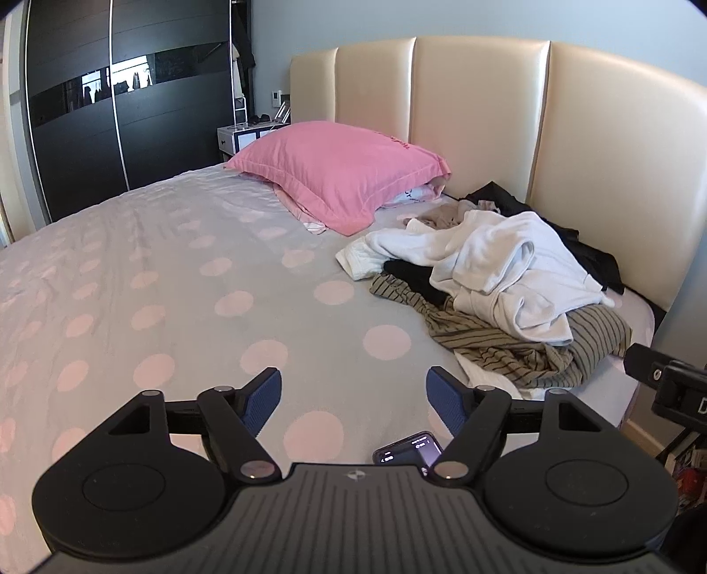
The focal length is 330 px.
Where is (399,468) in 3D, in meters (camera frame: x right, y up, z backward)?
(0.009, -0.036, -0.061)

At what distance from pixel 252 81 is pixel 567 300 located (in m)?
2.66

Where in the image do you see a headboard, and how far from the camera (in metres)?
(477, 119), 0.793 metres

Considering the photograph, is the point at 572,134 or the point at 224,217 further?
the point at 224,217

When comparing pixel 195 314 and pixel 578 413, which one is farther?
pixel 195 314

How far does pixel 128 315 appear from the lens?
1.723 feet

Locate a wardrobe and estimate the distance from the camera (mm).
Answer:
(106, 102), 1509 mm

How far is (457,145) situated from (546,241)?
1.897ft

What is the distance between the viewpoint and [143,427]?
7.7 cm

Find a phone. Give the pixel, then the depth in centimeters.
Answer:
(409, 448), 33.1 centimeters

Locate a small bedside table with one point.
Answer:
(243,135)

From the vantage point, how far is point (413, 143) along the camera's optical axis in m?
1.04

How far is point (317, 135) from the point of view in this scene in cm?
98.9

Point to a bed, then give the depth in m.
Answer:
[186,283], 0.614 m

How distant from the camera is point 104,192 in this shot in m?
1.83

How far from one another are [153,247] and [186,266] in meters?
0.20

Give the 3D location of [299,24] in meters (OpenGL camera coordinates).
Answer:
(-0.314, 1.540, -1.396)

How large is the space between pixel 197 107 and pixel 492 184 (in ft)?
7.33

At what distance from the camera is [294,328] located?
1.674 ft

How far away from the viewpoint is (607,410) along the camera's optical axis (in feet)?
1.17

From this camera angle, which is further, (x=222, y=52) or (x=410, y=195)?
(x=222, y=52)

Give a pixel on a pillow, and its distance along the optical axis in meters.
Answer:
[336,172], 0.858 meters

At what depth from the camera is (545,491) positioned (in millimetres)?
48
